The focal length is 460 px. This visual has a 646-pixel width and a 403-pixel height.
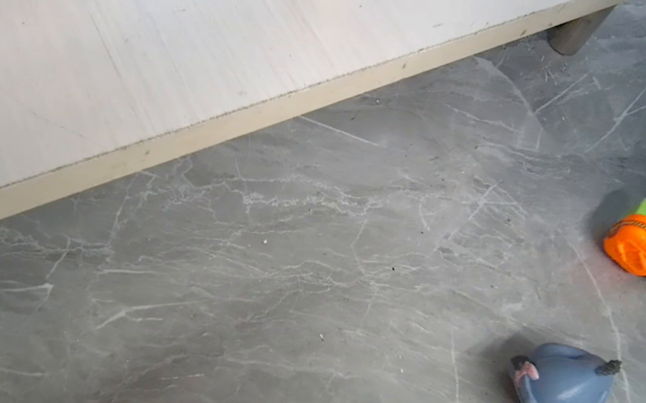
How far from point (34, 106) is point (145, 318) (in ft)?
0.30

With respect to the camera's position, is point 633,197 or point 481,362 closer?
point 481,362

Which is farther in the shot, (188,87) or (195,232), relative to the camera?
(195,232)

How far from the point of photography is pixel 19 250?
0.20m

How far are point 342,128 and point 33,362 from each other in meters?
0.19

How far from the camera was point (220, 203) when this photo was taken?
0.767 feet

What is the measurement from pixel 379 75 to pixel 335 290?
0.10 meters

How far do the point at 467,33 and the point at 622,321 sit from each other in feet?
0.55

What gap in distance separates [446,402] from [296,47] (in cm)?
16.5

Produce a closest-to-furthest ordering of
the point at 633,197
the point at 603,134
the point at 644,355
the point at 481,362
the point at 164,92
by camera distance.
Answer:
the point at 164,92 → the point at 481,362 → the point at 644,355 → the point at 633,197 → the point at 603,134

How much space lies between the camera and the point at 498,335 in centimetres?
23.2

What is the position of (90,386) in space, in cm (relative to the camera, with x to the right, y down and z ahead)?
(-9.7, 7.2, 18.1)

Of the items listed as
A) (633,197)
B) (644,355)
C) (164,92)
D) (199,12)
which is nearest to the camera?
(164,92)

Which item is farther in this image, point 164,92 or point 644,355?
point 644,355

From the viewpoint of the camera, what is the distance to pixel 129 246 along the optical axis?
0.698 feet

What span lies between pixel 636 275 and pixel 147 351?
26.8cm

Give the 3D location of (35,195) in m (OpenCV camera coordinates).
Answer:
(-0.101, -0.002, 0.157)

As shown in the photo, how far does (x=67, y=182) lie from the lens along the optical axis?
0.16 m

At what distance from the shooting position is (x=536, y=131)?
306mm

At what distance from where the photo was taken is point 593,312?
25.0cm

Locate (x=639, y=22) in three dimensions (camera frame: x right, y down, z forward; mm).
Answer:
(247, -129, 388)

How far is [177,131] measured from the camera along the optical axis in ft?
0.57

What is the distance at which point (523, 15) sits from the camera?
24.9 centimetres
